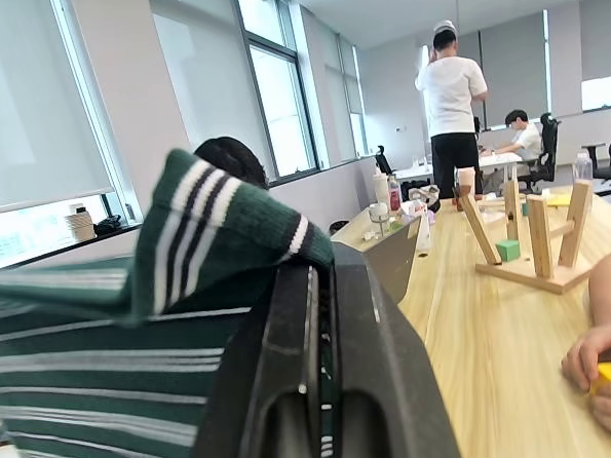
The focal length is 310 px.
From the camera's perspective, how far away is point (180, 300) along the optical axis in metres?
0.09

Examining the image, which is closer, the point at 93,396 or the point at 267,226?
the point at 267,226

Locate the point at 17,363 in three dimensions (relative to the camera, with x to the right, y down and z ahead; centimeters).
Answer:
(-13.6, 6.4, 14.6)

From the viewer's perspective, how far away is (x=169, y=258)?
76 millimetres

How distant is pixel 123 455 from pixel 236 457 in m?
0.15

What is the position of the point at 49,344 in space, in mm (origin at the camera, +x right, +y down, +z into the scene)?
(-109, 49, 132)

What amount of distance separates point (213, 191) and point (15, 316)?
0.13 m

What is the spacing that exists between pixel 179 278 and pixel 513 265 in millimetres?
733

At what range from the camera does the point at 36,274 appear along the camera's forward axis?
126 mm

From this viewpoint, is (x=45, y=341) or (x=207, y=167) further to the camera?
(x=45, y=341)

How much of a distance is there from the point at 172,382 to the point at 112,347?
27 mm

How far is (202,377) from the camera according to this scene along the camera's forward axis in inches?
4.30

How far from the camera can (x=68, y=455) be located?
0.563 ft

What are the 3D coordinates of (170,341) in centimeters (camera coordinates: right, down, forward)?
(-4.7, 3.9, 10.8)

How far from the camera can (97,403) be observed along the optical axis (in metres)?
0.14

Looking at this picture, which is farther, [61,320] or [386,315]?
[61,320]

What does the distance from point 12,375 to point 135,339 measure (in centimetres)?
9.8

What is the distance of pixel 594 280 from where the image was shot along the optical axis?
0.45 metres

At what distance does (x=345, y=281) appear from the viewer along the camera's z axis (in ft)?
0.23

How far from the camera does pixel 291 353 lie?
60mm
